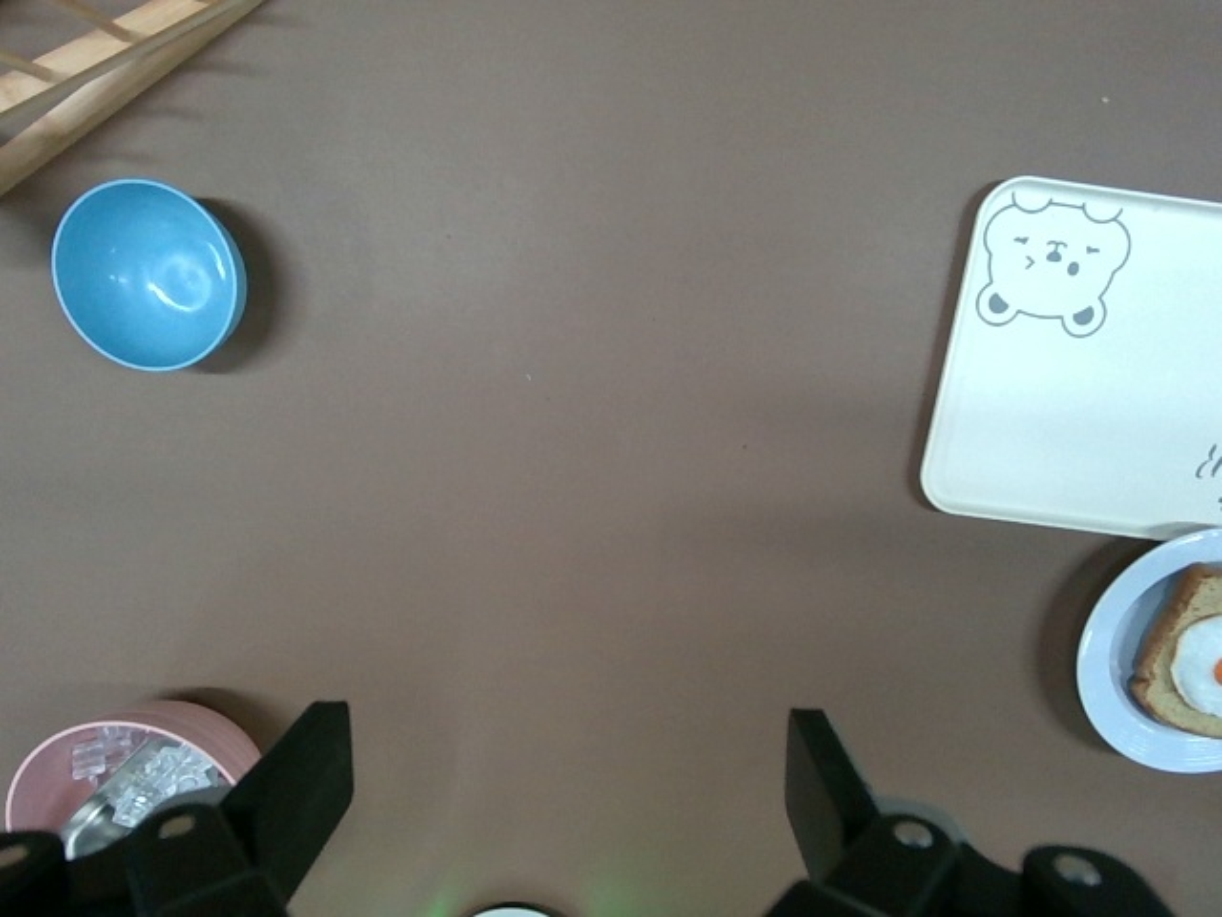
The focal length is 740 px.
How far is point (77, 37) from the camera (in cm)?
55.0
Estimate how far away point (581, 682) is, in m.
0.65
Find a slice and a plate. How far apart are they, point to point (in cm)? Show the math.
Slice: pixel (1177, 648), depth: about 58.6 cm
Plate: pixel (1075, 411), depth: about 59.7 cm
Difference across the image: about 20.4 cm
Depth difference = 59.7 - 58.6 = 1.1 cm
Total distance = sqrt(difference across the image^2 + depth difference^2) = sqrt(20.4^2 + 1.1^2) = 20.4 cm
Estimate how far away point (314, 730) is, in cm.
13.6
